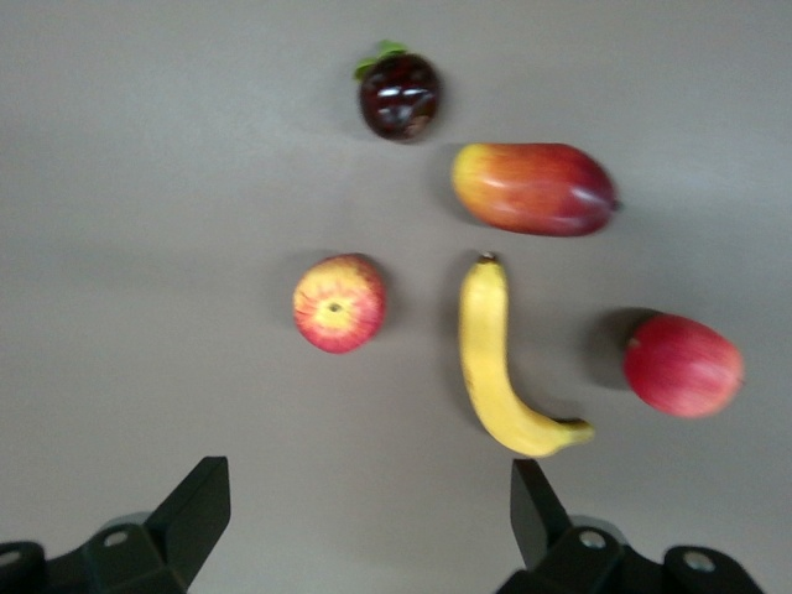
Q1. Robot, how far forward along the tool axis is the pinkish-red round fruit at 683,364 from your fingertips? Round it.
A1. roughly 0.18m

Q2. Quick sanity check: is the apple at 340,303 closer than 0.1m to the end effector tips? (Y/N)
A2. N

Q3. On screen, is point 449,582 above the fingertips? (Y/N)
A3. N

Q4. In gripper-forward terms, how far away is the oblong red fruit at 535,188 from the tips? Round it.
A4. roughly 0.18m

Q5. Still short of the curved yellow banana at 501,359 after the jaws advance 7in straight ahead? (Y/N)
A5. Y

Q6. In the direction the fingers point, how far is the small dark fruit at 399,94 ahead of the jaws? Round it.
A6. roughly 0.18m

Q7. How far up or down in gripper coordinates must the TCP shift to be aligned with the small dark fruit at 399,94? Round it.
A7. up: 0.19m

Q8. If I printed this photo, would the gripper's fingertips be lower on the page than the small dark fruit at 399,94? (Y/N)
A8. Y

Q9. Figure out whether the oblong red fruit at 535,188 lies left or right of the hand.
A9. right

